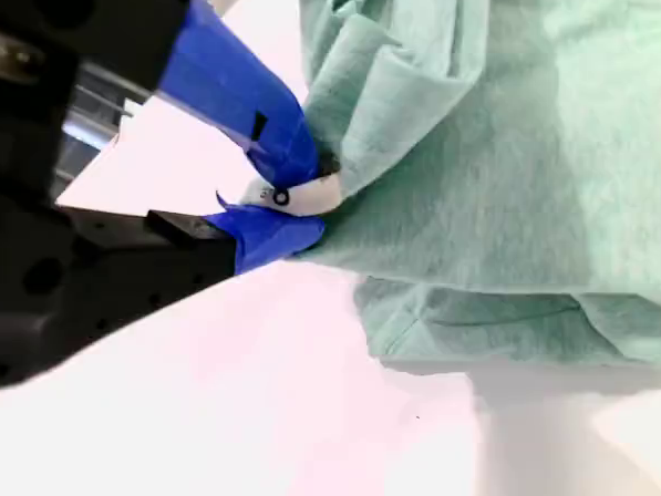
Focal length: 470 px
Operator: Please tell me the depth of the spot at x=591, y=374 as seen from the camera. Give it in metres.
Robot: around 0.141 metres
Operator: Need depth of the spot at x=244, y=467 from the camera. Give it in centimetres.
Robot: around 25.1 centimetres
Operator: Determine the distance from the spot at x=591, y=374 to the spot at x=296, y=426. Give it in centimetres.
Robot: around 14.2 centimetres
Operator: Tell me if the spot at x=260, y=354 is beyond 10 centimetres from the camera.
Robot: yes
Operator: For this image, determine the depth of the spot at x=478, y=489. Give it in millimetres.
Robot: around 159 millimetres
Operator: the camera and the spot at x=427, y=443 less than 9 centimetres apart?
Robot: no
